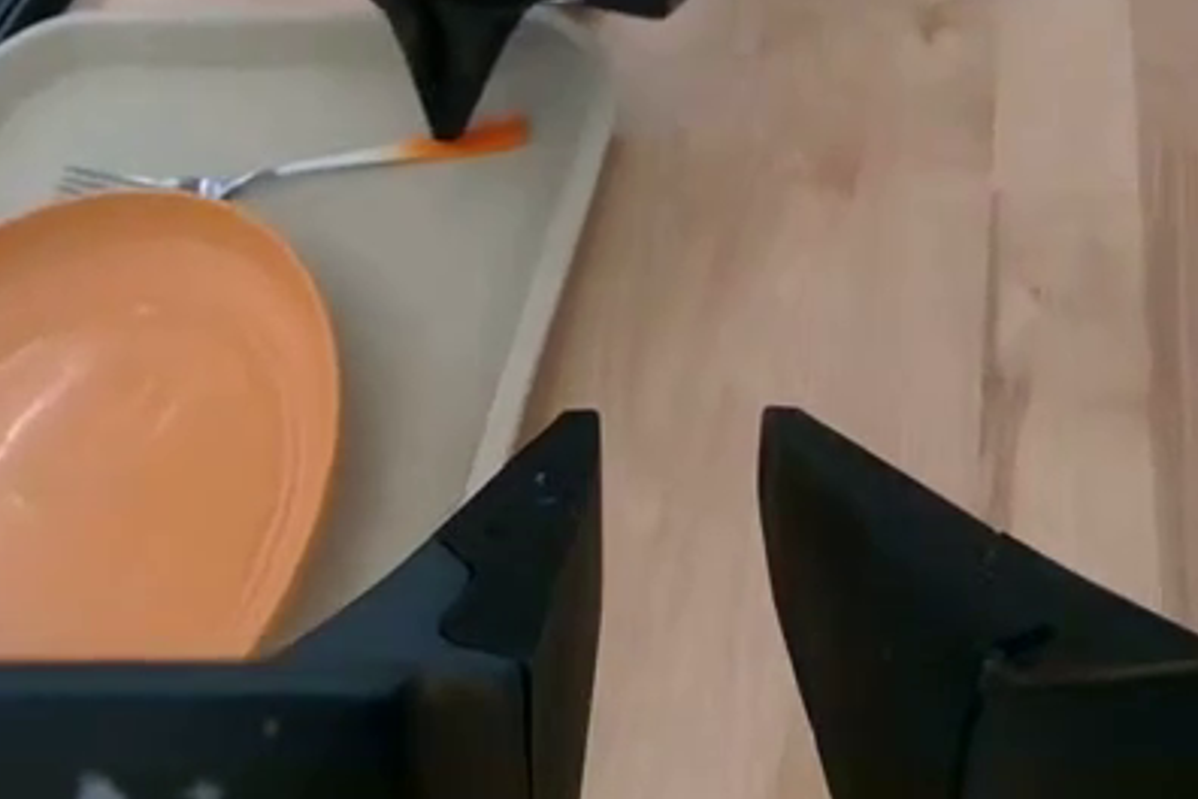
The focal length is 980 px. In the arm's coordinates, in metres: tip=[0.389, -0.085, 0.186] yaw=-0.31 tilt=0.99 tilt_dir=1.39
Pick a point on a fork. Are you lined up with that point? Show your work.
Fork: at (497, 134)
Where the gripper would land if lowered vertically: (770, 776)
Error right in the picture ≈ -0.086 m
Error up in the picture ≈ 0.245 m
Picture right, in the arm's axes = (cos(yaw), sin(yaw)) = (cos(-0.31), sin(-0.31)) = (0.952, -0.305)
Picture up, in the arm's axes = (-sin(yaw), cos(yaw)) = (0.305, 0.952)
Move = error right · picture right + error up · picture up = -0.086 · (0.952, -0.305) + 0.245 · (0.305, 0.952) = (-0.007, 0.259) m
Goal = tip + move = (0.389, -0.085) + (-0.007, 0.259) = (0.382, 0.174) m
Distance to move = √((-0.007)² + 0.259²) = 0.259 m
Lined up (within 0.02 m)? 0.259 ≥ 0.02, so no
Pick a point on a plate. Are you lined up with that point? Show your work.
Plate: at (31, 476)
Where the gripper would land if lowered vertically: (770, 776)
Error right in the picture ≈ -0.269 m
Error up in the picture ≈ 0.114 m
Picture right, in the arm's axes = (cos(yaw), sin(yaw)) = (cos(-0.31), sin(-0.31)) = (0.952, -0.305)
Picture up, in the arm's axes = (-sin(yaw), cos(yaw)) = (0.305, 0.952)
Move = error right · picture right + error up · picture up = -0.269 · (0.952, -0.305) + 0.114 · (0.305, 0.952) = (-0.221, 0.191) m
Goal = tip + move = (0.389, -0.085) + (-0.221, 0.191) = (0.168, 0.106) m
Distance to move = √((-0.221)² + 0.191²) = 0.292 m
Lined up (within 0.02 m)? 0.292 ≥ 0.02, so no
